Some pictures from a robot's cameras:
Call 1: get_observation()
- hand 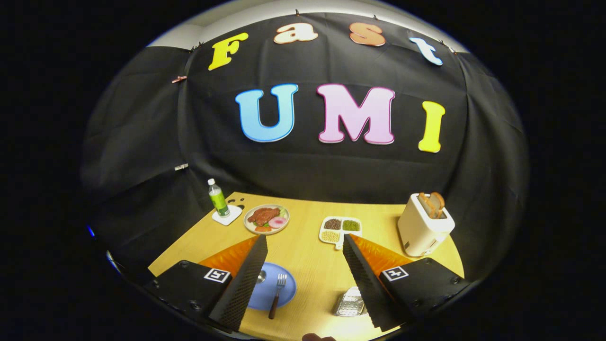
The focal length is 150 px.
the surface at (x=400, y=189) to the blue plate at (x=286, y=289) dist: 75.3 cm
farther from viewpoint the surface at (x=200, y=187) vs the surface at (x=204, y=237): The surface at (x=200, y=187)
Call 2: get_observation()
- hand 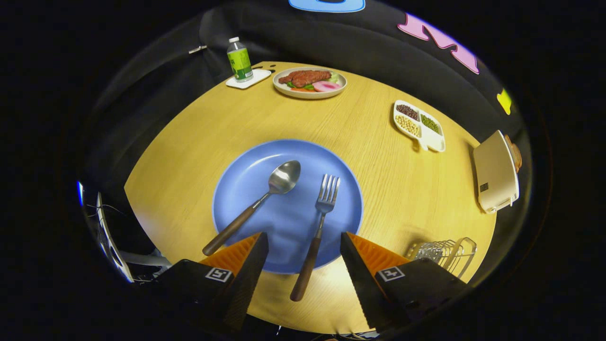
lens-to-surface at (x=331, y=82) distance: 36.6 cm
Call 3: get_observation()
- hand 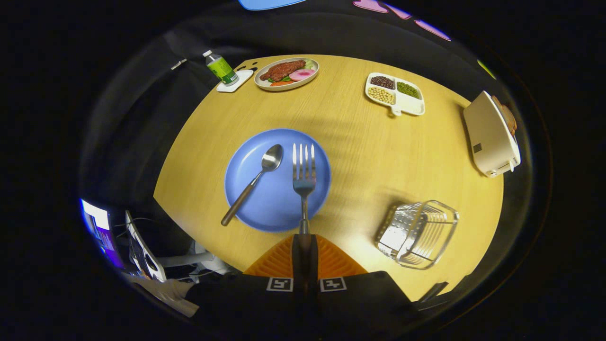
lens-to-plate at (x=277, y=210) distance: 26.3 cm
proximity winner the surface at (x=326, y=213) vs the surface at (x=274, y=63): The surface at (x=326, y=213)
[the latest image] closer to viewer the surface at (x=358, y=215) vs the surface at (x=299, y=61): The surface at (x=358, y=215)
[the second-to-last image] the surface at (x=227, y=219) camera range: 19.1 cm
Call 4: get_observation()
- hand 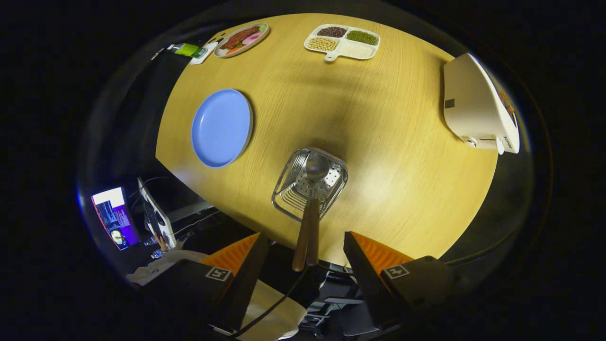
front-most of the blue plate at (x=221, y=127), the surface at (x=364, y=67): The surface at (x=364, y=67)
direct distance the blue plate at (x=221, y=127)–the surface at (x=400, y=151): 39.1 cm
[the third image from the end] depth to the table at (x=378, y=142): 27.2 cm
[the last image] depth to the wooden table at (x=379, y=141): 25.1 cm
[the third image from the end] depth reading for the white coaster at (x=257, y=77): 39.9 cm
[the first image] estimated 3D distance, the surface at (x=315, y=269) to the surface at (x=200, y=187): 98.0 cm
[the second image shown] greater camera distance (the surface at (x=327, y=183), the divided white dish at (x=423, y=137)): The divided white dish at (x=423, y=137)
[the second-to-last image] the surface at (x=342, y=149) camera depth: 28.2 cm
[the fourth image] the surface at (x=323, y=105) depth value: 26.0 cm
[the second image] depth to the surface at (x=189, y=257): 16.8 cm
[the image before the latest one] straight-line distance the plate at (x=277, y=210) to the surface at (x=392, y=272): 25.6 cm
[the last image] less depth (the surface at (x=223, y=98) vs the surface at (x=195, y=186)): The surface at (x=223, y=98)
